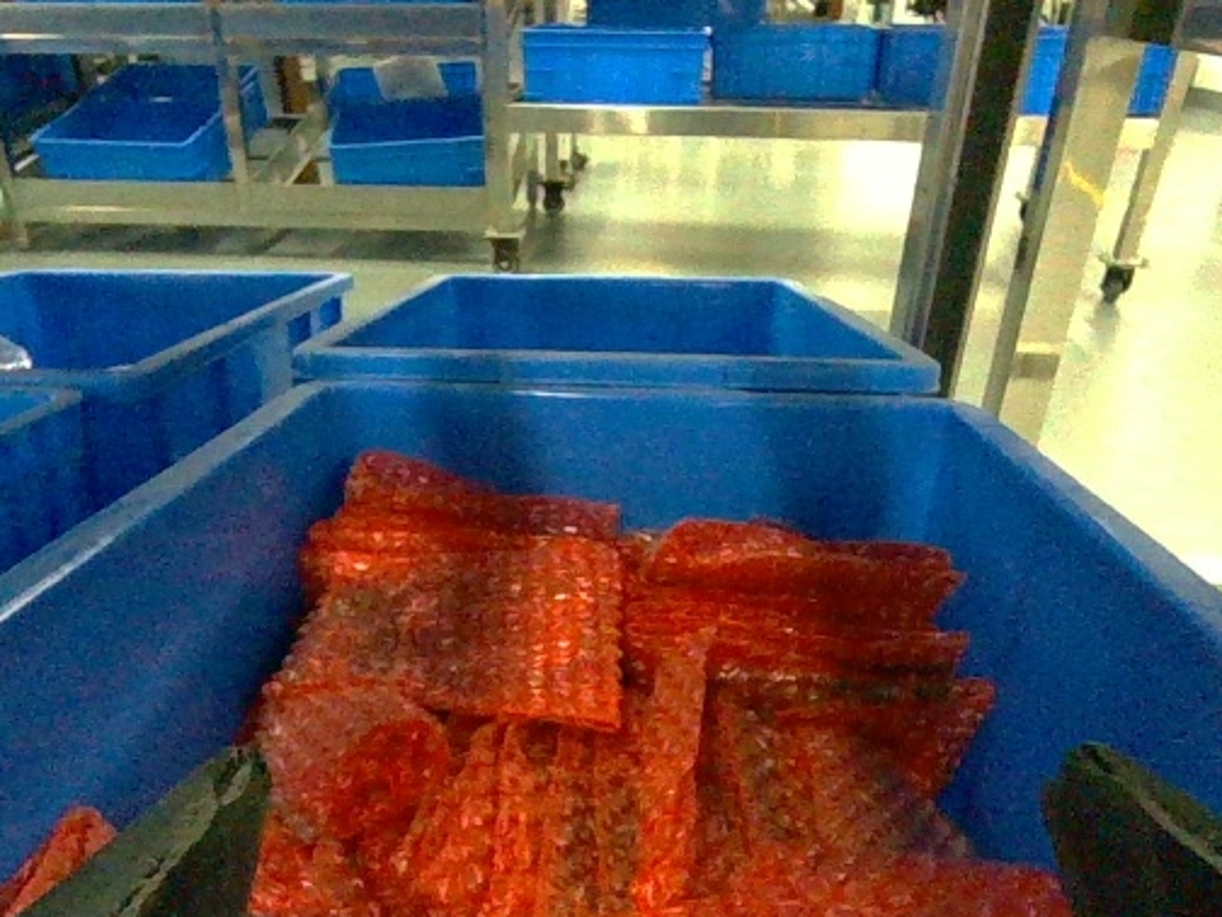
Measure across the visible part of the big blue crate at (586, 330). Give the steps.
True size ~ 35.0 cm
Edge pixels: (353, 324), (894, 338)
Size in pixels = sqrt((894 - 353)**2 + (338 - 324)**2) = 541 px
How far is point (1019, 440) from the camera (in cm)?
44.9
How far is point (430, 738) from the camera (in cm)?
32.2
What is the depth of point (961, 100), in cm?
70.0
